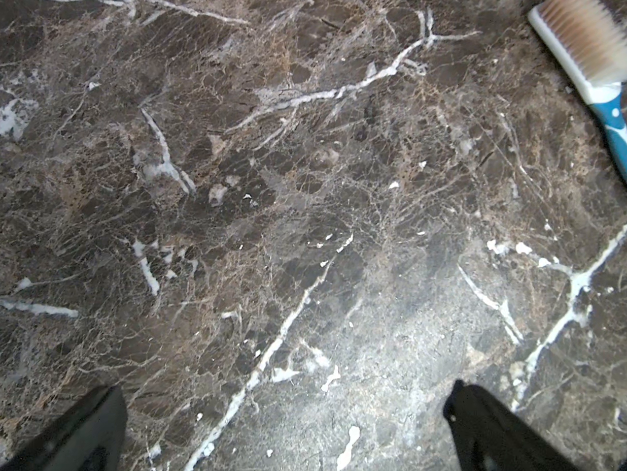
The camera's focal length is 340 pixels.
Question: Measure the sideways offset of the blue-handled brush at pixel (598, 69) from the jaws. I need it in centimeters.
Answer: right 24.4 cm

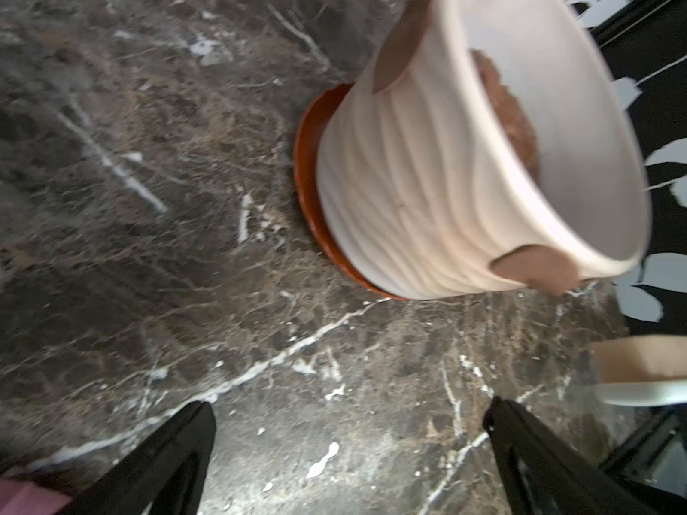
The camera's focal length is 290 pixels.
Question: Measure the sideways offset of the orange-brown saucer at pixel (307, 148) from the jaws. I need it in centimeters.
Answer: left 3.9 cm

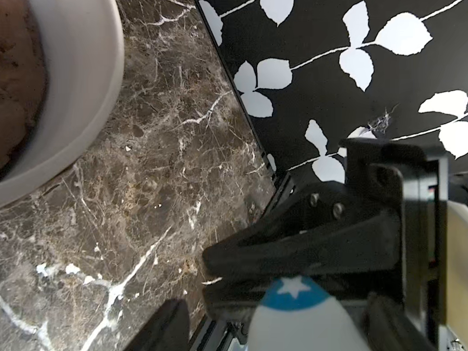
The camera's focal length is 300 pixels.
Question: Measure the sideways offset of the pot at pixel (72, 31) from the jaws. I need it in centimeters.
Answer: left 13.3 cm

